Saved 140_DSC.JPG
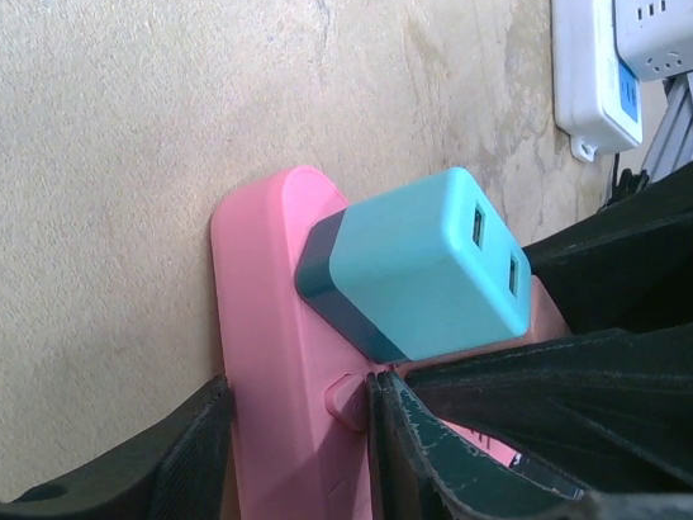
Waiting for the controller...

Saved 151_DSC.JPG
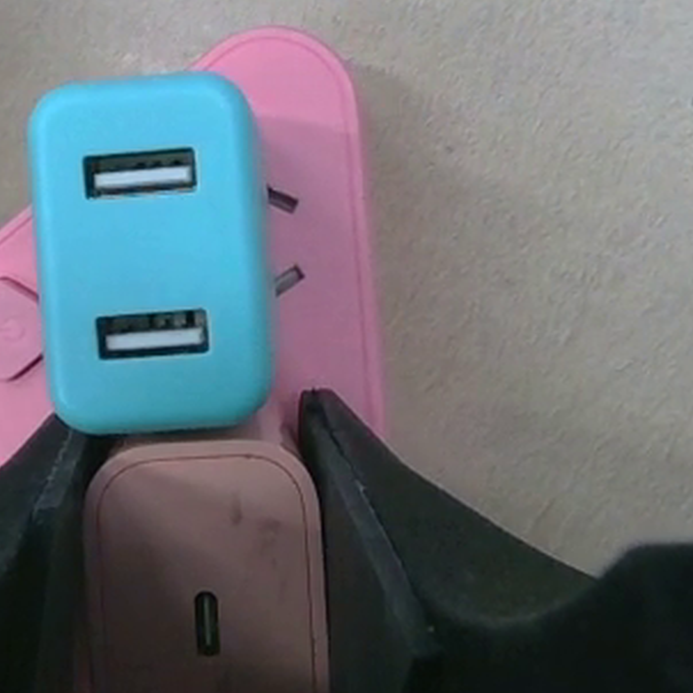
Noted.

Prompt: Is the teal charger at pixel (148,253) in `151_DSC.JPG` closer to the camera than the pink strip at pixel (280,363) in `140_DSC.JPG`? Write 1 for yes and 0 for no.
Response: 1

